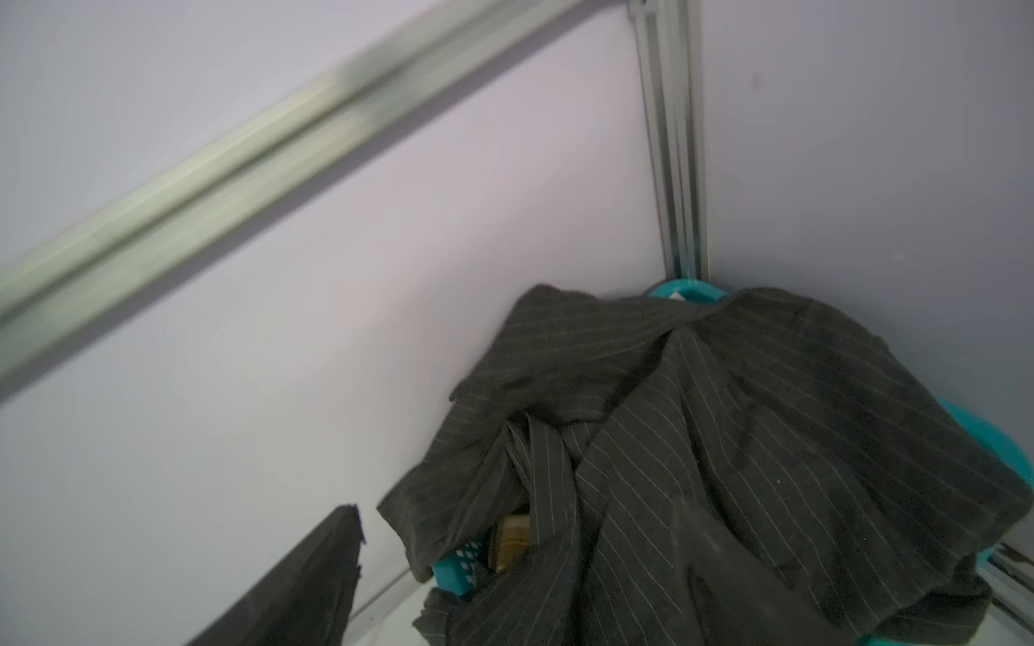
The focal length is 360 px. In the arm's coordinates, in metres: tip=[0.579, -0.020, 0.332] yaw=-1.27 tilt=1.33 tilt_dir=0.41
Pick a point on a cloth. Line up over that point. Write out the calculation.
Cloth: at (741, 407)
Spot straight below the gripper: (634, 636)
Gap right in the image ≈ 0.105 m
Gap up in the image ≈ 0.116 m
Image right, in the arm's axes = (cos(yaw), sin(yaw)) = (cos(-1.27), sin(-1.27)) = (0.296, -0.955)
Image up, in the arm's axes = (-sin(yaw), cos(yaw)) = (0.955, 0.296)
Move = gap right × image right + gap up × image up = 0.105 × (0.296, -0.955) + 0.116 × (0.955, 0.296) = (0.142, -0.066) m
New position = tip + move = (0.579, -0.020) + (0.142, -0.066) = (0.721, -0.086) m
Distance to move = √(0.142² + (-0.066)²) = 0.157 m
Lined up already (within 0.02 m)? 0.157 ≥ 0.02, so no
